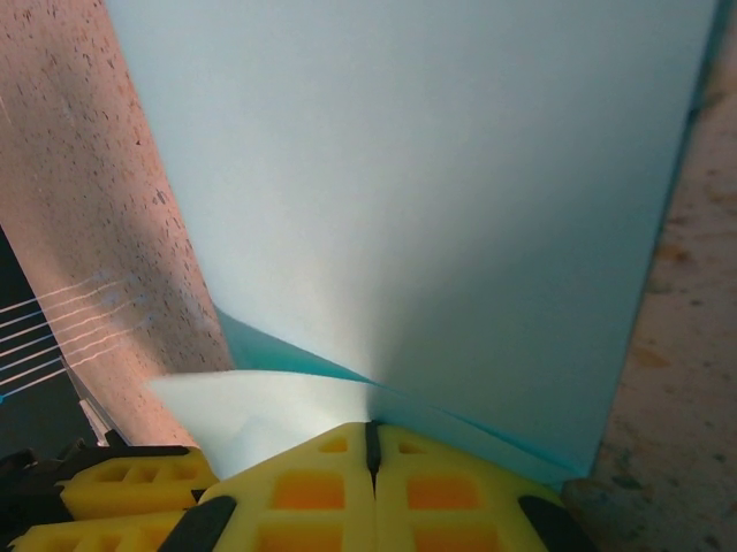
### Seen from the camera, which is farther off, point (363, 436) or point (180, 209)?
Point (180, 209)

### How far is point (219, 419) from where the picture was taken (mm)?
140 millimetres

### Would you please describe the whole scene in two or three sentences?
A pale blue sheet, which looks like paper, lies on a speckled, pinkish-beige surface. Its near edge is bent up beside the yellow and black gripper at the bottom of the view. A dark area and several thin, light lines can be seen at the left.

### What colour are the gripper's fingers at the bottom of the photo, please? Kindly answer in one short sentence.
The gripper's fingers are mainly yellow.

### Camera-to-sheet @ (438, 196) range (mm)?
60 millimetres

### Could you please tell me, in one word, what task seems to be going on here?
Folding

